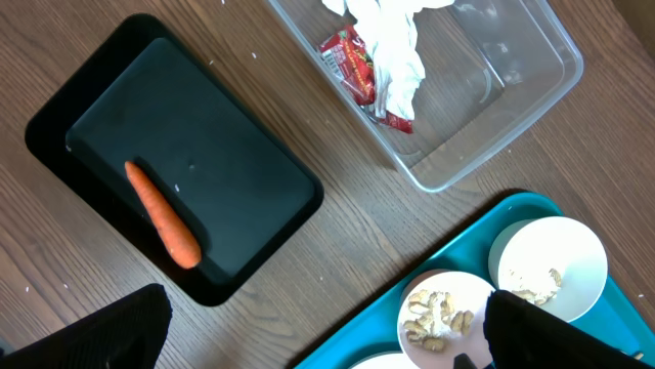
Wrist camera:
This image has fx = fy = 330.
- If your gaze crosses the photo side to side and lands on the carrot earlier than the red wrapper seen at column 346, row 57, which edge is it heading toward, right or left?
= right
- Seen from the camera, does reaching the carrot from its right put the hand between the red wrapper and the carrot?
= yes
- If you crop this photo from the bottom edge upward, is the red wrapper the last of the two to be cut away, compared with the carrot?
= yes
- Scanning the photo from top to bottom, which of the red wrapper or the carrot would you reach first?
= the red wrapper
- Starting from the centre of the picture, which direction leads away from the black tray seen at column 74, row 136, left or right?
= right
